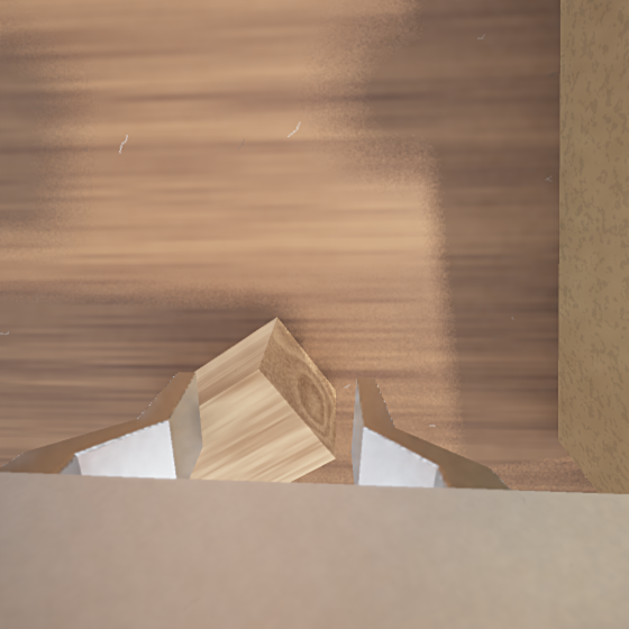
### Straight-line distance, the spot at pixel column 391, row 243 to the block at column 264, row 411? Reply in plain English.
roughly 5.9 cm

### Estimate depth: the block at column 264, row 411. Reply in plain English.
Somewhere near 10.2 cm.

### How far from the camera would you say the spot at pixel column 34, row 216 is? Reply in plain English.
I'd estimate 12.0 cm.

